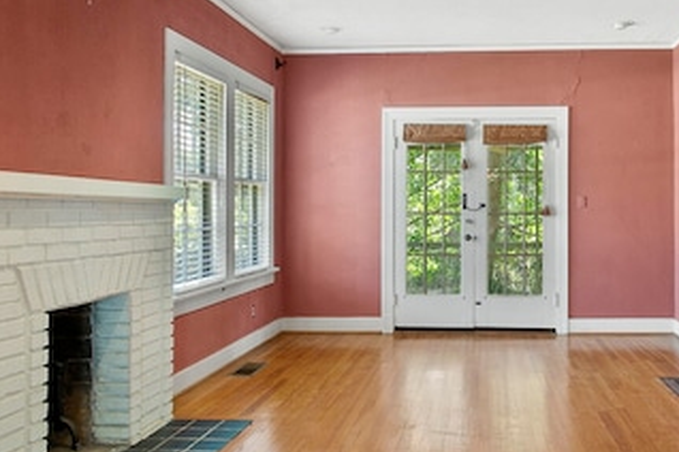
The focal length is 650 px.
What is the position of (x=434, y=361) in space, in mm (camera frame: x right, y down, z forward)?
(742, 1029, 4878)

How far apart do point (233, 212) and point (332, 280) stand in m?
1.41

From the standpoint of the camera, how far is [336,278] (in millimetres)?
6145

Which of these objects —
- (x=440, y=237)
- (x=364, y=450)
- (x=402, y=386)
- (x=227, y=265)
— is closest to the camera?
(x=364, y=450)

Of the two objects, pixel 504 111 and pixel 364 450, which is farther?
pixel 504 111

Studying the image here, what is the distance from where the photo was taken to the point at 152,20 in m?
4.01

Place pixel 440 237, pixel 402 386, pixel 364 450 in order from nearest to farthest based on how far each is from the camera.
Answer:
1. pixel 364 450
2. pixel 402 386
3. pixel 440 237

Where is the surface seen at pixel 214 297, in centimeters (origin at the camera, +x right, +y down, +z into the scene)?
(-83, 50, 477)

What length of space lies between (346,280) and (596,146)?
2614mm

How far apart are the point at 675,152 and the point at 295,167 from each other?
3.48 metres

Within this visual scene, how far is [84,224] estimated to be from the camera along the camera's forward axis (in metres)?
3.03

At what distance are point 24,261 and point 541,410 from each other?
2628 millimetres

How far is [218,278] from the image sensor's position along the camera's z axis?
4883 millimetres

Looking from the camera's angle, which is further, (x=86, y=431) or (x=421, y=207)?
(x=421, y=207)

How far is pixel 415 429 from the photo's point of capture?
3.38 meters

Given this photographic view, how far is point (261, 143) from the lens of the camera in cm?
576

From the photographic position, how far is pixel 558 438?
3113 mm

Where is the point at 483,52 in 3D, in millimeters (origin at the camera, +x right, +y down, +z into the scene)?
(1339, -1603, 5779)

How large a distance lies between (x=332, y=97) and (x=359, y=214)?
1.12 m

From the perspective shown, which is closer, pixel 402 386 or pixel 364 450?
pixel 364 450

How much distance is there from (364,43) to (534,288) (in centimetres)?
273

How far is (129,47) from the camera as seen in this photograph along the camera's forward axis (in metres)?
3.79

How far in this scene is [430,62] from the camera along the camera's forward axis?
19.4 ft
